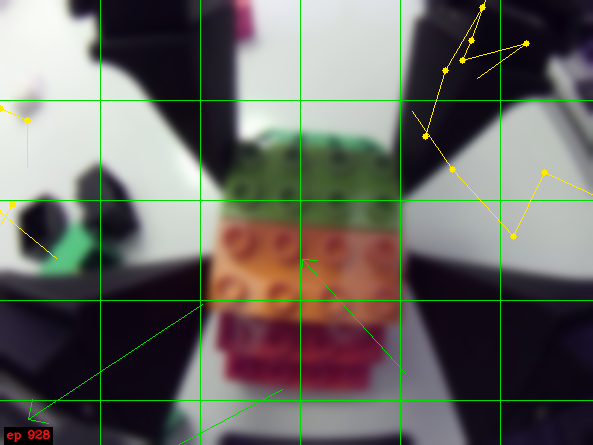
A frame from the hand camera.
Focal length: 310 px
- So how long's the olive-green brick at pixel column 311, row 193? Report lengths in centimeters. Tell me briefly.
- around 6.2 centimeters
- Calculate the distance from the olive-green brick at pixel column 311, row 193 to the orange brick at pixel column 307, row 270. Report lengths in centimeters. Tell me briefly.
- Roughly 2.6 centimeters.
